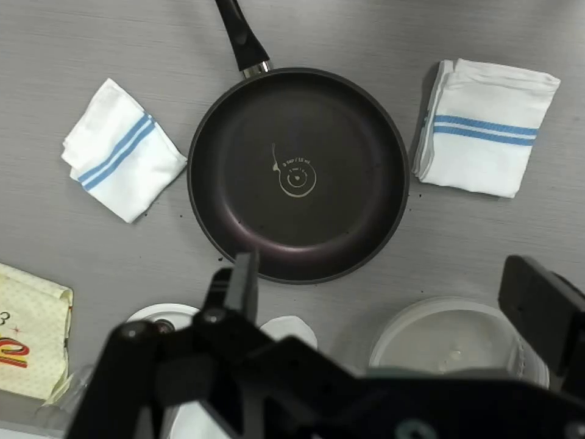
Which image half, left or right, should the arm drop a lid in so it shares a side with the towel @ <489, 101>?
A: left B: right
B: right

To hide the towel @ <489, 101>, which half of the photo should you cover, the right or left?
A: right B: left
A: right

